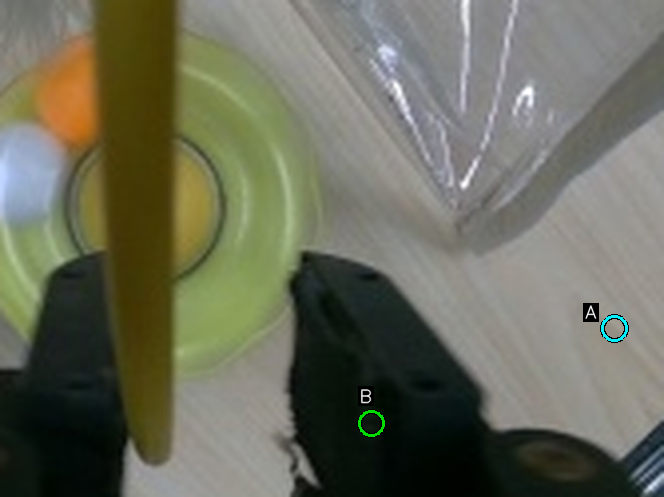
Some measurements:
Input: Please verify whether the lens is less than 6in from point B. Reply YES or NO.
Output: YES
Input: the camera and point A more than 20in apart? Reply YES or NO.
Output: NO
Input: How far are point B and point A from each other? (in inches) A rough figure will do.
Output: 10in
